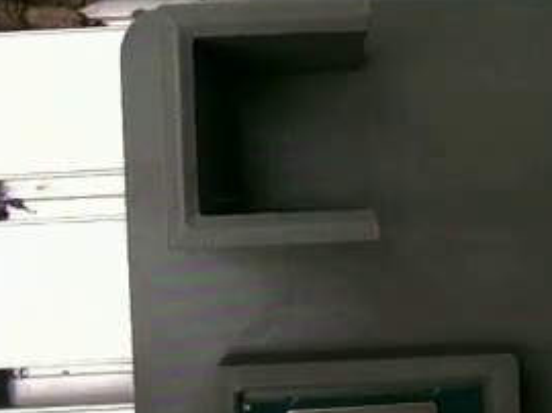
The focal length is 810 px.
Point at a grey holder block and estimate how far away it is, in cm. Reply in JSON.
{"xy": [254, 86], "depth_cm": 16.6}
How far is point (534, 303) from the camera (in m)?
0.17
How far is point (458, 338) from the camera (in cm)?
16.7
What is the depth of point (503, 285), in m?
0.17
